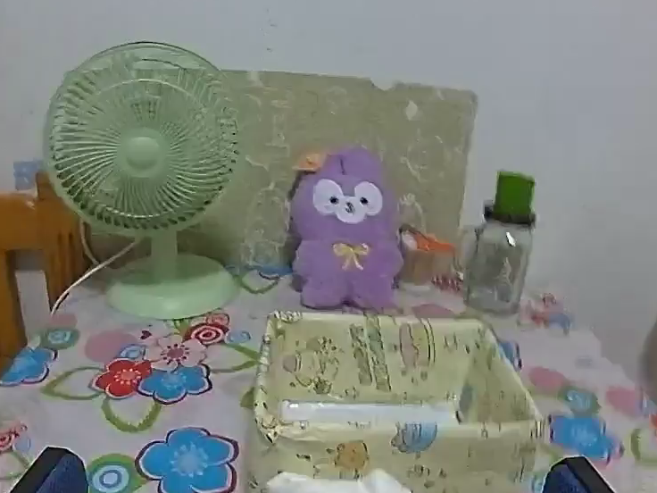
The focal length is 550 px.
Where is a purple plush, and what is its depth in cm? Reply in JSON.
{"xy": [343, 209], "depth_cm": 70.3}
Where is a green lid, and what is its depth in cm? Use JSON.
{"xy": [511, 205], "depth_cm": 67.3}
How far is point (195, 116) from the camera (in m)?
0.53
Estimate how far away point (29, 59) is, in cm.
67.8
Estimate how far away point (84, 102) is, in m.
0.51
